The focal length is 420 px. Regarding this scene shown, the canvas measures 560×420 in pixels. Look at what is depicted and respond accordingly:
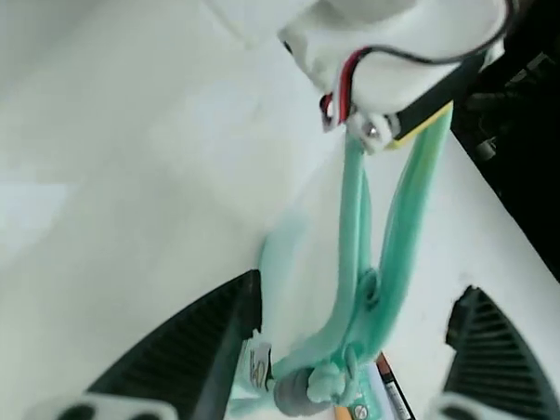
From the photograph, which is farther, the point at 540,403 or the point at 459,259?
the point at 459,259

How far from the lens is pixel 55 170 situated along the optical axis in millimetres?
332

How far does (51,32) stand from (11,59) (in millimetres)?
45

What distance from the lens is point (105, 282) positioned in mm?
309

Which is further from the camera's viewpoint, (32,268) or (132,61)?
(132,61)

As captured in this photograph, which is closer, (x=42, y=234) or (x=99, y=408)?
(x=99, y=408)

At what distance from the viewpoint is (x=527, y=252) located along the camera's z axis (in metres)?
0.439

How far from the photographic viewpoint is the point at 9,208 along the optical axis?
310mm

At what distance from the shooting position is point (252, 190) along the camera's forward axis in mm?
377

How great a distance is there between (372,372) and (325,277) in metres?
0.084

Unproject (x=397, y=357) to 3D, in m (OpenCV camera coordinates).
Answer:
(0.098, 0.124, 0.351)

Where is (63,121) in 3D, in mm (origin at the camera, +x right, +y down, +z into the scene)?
(-179, -73, 351)

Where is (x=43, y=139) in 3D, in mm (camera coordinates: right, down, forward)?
(-190, -56, 339)

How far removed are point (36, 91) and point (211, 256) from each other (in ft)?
0.664

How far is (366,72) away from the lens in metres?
0.130

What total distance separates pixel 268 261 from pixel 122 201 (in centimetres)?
12.9

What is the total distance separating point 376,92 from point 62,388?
271 millimetres

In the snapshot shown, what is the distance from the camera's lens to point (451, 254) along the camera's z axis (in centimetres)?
41.1

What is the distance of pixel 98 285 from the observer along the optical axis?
0.307 metres

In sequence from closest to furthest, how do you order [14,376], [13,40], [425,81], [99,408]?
[99,408] → [425,81] → [14,376] → [13,40]

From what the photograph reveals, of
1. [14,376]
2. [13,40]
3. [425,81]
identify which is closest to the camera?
[425,81]

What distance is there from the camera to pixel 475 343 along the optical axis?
9.6 cm

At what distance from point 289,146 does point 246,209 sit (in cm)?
8.4
